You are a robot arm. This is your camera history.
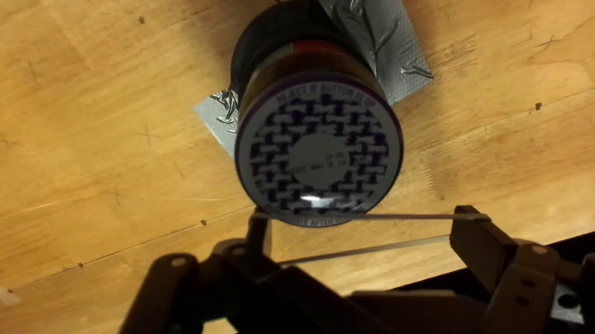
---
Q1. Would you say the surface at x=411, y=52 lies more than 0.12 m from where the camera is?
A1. Yes.

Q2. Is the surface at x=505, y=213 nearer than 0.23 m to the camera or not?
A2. No.

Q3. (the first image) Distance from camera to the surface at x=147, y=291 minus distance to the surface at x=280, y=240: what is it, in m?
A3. -0.231 m.

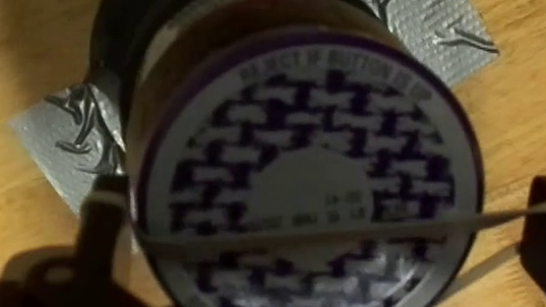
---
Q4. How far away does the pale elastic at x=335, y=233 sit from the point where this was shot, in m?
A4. 0.152 m.

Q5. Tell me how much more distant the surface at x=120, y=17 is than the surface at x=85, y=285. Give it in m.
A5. 0.132 m.

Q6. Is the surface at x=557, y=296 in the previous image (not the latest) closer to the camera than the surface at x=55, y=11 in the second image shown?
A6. Yes.

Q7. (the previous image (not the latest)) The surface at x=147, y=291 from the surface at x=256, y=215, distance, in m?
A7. 0.056 m.

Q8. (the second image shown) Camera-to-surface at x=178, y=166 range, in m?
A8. 0.143 m.

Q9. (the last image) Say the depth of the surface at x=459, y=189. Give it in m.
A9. 0.154 m.

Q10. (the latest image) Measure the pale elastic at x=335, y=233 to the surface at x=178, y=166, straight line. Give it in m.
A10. 0.034 m.

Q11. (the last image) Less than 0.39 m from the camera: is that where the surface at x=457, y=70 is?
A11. Yes.

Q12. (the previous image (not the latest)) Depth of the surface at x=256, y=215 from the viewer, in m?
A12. 0.143 m.

